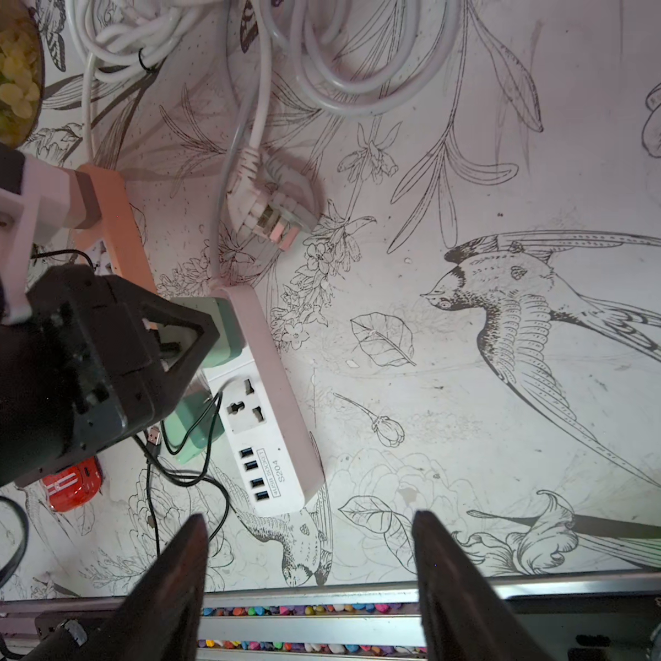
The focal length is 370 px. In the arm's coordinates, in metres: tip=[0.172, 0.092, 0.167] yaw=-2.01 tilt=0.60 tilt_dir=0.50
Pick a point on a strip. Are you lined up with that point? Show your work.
Strip: pixel (271, 367)
Where the gripper would land if lowered straight down: (435, 381)
Error right in the image ~ -0.115 m
Error up in the image ~ -0.002 m
Image right, in the arm's axes = (cos(yaw), sin(yaw)) = (cos(-2.01), sin(-2.01)) = (-0.425, -0.905)
Image up, in the arm's axes = (-sin(yaw), cos(yaw)) = (0.905, -0.425)
Move = error right * image right + error up * image up = -0.115 * (-0.425, -0.905) + (-0.002) * (0.905, -0.425) = (0.047, 0.105) m
Goal = tip + move = (0.172, 0.092) + (0.047, 0.105) = (0.219, 0.197) m
Length of the move = sqrt(0.047**2 + 0.105**2) = 0.115 m
Lined up (within 0.02 m)? 0.115 >= 0.02, so no
